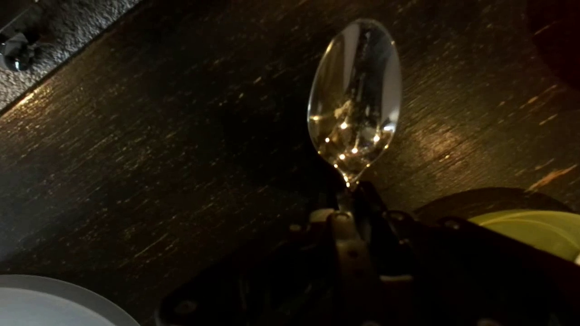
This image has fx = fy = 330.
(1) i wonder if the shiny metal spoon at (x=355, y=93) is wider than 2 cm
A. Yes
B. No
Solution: A.
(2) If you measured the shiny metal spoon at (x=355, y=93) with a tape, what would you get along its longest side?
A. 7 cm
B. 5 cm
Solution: A.
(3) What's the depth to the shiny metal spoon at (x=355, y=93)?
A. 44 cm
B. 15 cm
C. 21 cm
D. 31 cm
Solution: B.
